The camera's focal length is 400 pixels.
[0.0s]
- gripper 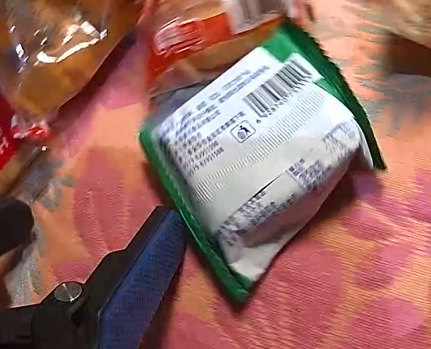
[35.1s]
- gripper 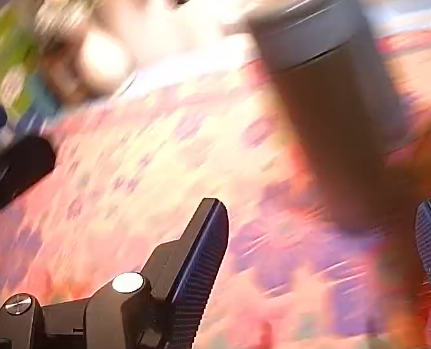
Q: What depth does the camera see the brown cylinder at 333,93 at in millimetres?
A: 193
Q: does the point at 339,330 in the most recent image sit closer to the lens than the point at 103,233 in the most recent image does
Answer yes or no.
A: Yes
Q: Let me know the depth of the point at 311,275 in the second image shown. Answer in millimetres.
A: 287
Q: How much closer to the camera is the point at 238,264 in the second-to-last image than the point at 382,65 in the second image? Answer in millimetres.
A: 90
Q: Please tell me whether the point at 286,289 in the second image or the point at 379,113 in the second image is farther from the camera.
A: point at 286,289 in the second image
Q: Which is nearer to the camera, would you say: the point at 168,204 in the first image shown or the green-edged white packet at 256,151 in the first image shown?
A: green-edged white packet at 256,151 in the first image shown
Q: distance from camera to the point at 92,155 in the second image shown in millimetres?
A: 584
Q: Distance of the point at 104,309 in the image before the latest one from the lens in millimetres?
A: 76
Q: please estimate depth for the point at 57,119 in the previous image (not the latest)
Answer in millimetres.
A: 180
